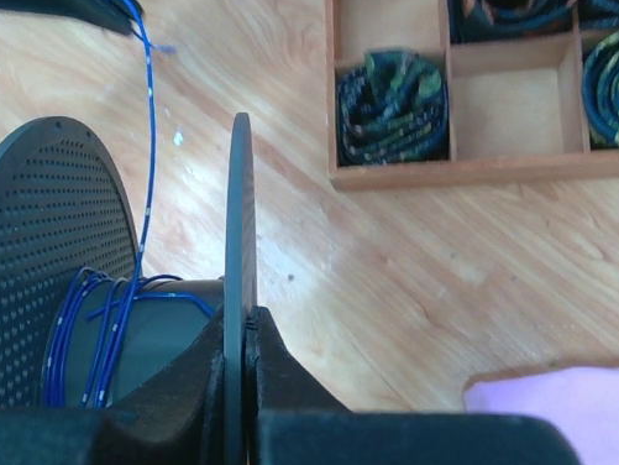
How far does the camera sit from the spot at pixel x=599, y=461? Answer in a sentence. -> The distance from the camera to the spot at pixel x=599, y=461 is 349 millimetres.
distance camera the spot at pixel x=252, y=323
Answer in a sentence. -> Judging by eye, the spot at pixel x=252, y=323 is 126 millimetres from the camera.
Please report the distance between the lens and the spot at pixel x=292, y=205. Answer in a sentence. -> Measured from the camera, the spot at pixel x=292, y=205 is 449 millimetres away.
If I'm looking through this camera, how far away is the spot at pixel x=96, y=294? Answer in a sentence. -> The spot at pixel x=96, y=294 has a depth from the camera of 166 millimetres.
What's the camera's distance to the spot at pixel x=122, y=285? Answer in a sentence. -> The range from the camera to the spot at pixel x=122, y=285 is 173 millimetres.
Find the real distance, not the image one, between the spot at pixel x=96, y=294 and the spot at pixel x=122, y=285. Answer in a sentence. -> Between the spot at pixel x=96, y=294 and the spot at pixel x=122, y=285, the distance is 10 millimetres.
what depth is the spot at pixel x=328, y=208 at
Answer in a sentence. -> The image puts the spot at pixel x=328, y=208 at a depth of 443 millimetres.
